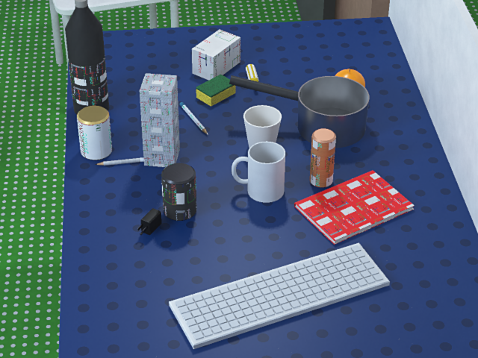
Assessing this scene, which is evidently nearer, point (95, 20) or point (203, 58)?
point (95, 20)

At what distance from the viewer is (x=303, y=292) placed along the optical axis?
2.235 meters

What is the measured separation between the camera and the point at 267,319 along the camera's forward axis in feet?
7.147

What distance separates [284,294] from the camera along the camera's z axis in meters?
2.230

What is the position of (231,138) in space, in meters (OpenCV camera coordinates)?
(-0.019, -0.098, 2.669)

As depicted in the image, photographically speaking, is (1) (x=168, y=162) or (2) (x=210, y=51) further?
(2) (x=210, y=51)

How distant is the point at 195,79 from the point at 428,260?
0.856 metres

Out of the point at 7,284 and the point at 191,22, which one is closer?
the point at 7,284

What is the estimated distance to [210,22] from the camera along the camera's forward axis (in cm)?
457.9

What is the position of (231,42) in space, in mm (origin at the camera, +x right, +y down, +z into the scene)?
(-20, -355, 2866)

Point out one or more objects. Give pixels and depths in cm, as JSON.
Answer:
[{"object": "box", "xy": [160, 119], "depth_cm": 249.5}, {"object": "cup", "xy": [261, 124], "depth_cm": 264.7}]

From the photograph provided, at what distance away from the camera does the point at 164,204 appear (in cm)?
242.0

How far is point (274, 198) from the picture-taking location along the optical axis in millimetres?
2480

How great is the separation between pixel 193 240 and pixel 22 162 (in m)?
1.603

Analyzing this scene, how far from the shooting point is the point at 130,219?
7.983 ft

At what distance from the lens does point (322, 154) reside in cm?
245.8

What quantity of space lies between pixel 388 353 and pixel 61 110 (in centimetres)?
224.5

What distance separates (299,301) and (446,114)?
66.1 centimetres
